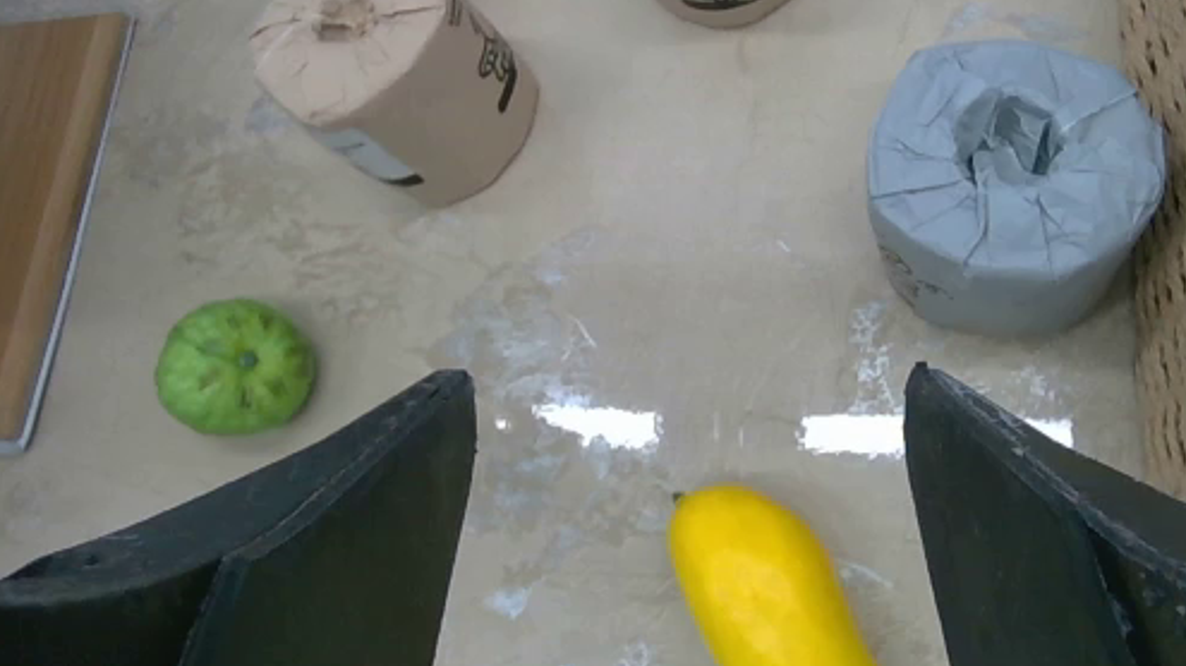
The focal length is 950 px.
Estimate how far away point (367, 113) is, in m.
0.45
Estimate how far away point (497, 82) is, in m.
0.50
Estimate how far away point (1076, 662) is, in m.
0.08
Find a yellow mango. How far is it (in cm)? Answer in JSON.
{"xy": [777, 609], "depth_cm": 38.7}
